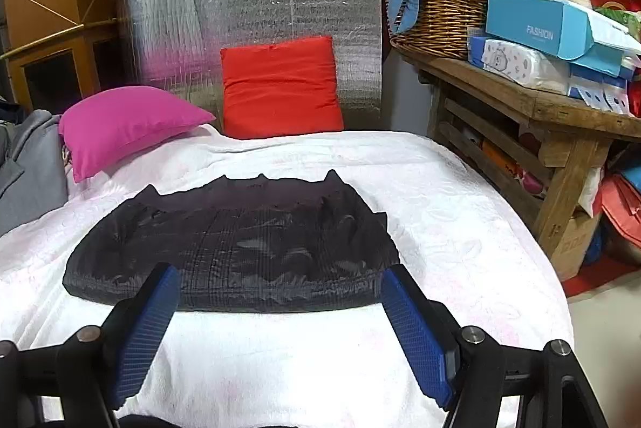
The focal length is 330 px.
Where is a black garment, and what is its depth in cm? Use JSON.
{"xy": [264, 246], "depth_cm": 47.1}
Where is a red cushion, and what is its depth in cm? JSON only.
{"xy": [278, 89], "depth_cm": 109.9}
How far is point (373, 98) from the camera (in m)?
1.245
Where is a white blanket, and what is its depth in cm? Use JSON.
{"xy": [332, 375], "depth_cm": 34.4}
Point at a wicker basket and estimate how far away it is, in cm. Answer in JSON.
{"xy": [449, 7], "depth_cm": 69.9}
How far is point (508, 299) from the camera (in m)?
0.393
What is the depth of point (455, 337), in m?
0.073
